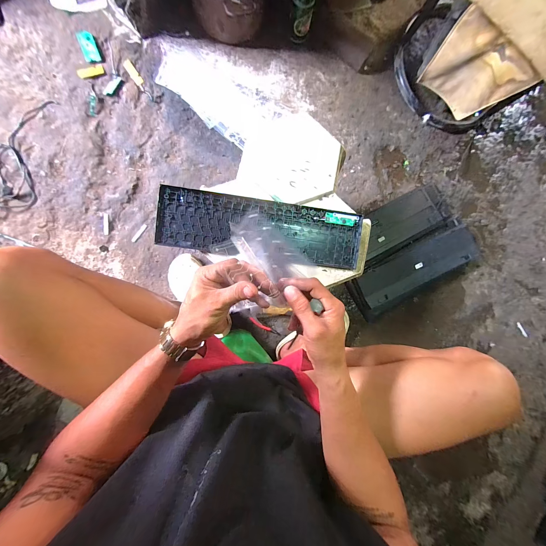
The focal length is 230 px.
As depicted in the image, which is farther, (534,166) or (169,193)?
(534,166)

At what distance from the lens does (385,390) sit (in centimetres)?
39.6

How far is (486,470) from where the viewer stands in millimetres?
810

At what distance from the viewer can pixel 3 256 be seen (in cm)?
27.5

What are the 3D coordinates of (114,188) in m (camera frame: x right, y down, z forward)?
(-0.475, -0.253, 0.690)

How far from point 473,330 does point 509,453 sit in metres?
0.446

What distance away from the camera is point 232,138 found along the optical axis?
2.416 ft

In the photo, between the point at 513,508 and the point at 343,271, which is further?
the point at 513,508

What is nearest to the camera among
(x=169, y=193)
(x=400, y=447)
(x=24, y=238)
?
(x=400, y=447)

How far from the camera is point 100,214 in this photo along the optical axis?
681mm

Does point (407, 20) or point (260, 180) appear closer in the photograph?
point (260, 180)

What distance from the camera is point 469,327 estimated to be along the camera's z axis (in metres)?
0.819

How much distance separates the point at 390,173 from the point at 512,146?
1.613ft

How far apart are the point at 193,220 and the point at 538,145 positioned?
4.175ft

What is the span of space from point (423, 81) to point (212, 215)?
80.5 cm

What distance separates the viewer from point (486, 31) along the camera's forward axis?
0.575m

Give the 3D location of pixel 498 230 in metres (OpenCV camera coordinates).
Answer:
(0.818, -0.153, 0.837)

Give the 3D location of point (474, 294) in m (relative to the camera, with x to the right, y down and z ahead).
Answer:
(0.715, 0.077, 0.819)

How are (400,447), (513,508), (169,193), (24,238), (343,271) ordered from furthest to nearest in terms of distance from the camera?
(513,508) → (24,238) → (343,271) → (169,193) → (400,447)

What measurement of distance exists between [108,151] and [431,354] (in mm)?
968

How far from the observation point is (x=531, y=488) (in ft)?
2.639

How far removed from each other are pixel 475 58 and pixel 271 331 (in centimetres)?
96.5

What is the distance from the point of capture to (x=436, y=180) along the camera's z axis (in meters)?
0.818
